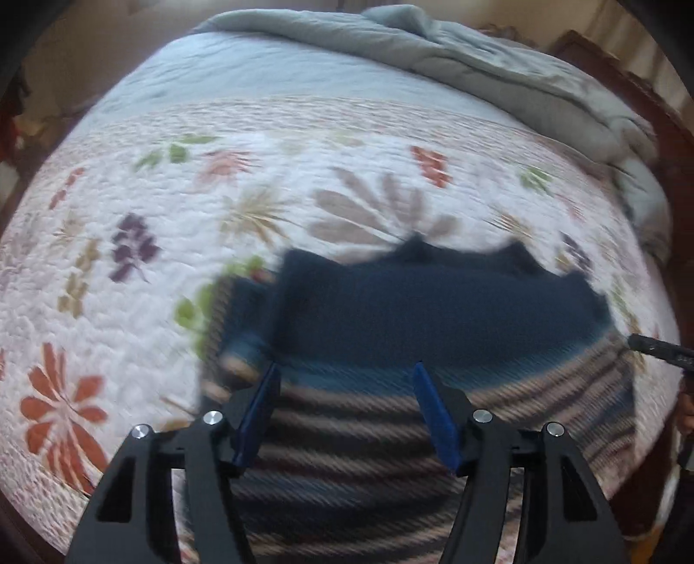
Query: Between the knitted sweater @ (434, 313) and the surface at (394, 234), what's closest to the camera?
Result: the knitted sweater @ (434, 313)
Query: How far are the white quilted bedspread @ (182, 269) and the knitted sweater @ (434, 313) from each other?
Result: 21.9 cm
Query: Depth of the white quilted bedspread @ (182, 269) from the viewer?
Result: 21.1 cm
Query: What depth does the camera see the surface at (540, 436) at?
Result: 6.3 cm
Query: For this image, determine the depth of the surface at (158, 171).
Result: 25.7 cm
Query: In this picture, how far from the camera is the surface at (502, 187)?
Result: 33.9 cm
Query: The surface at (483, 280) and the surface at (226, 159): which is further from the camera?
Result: the surface at (226, 159)
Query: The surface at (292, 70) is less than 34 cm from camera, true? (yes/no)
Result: no
